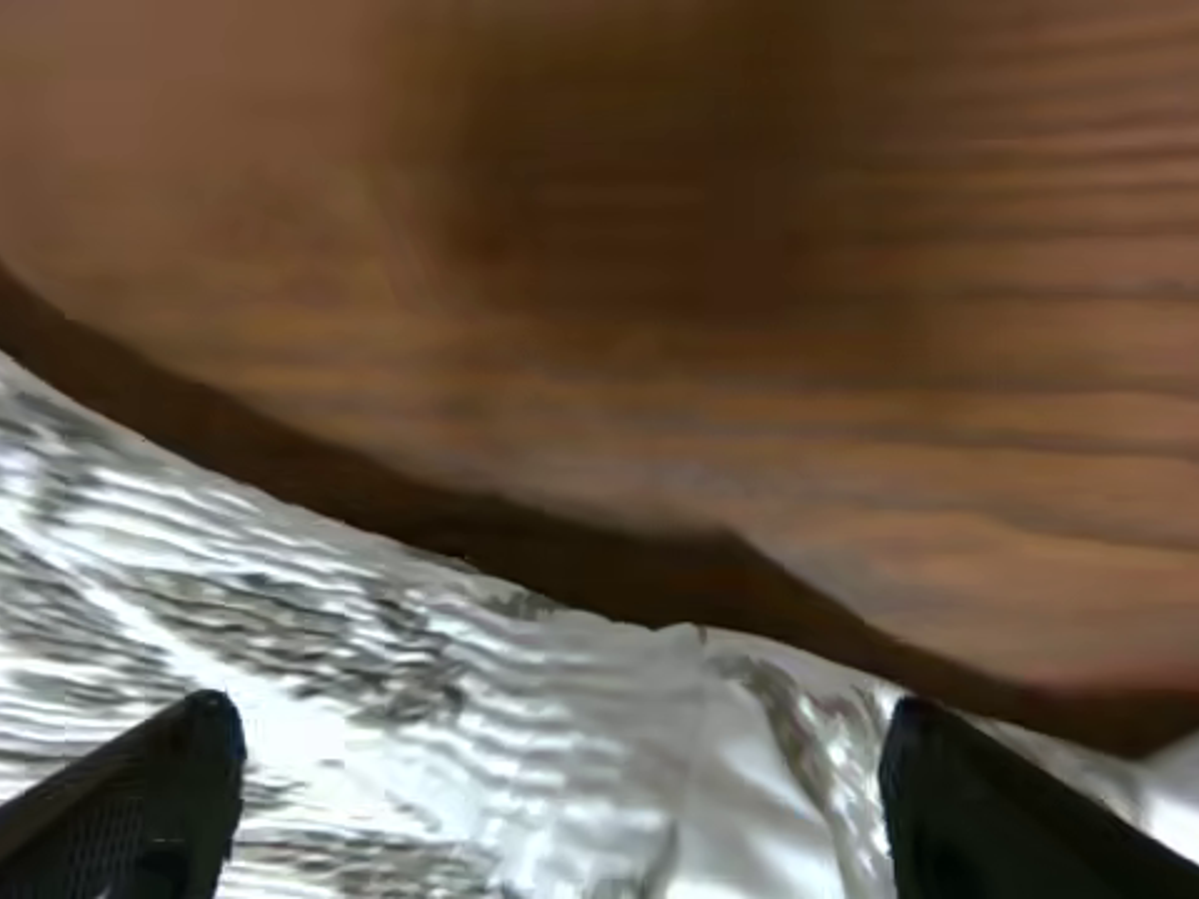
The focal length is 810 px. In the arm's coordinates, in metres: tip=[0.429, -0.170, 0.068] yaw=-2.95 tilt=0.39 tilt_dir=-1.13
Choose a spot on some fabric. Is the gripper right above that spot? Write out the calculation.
Fabric: pixel (520, 700)
Going straight down, the gripper lands at: (582, 580)
Error right in the picture: about -0.009 m
Error up in the picture: about -0.016 m
Picture right, in the arm's axes = (cos(yaw), sin(yaw)) = (cos(-2.95), sin(-2.95)) = (-0.982, -0.190)
Picture up, in the arm's axes = (-sin(yaw), cos(yaw)) = (0.190, -0.982)
Move = error right * picture right + error up * picture up = -0.009 * (-0.982, -0.190) + (-0.016) * (0.190, -0.982) = (0.006, 0.017) m
Goal = tip + move = (0.429, -0.170) + (0.006, 0.017) = (0.435, -0.153) m
Length of the move = sqrt(0.006^2 + 0.017^2) = 0.018 m
Lined up (within 0.02 m)? 0.018 < 0.02, so yes
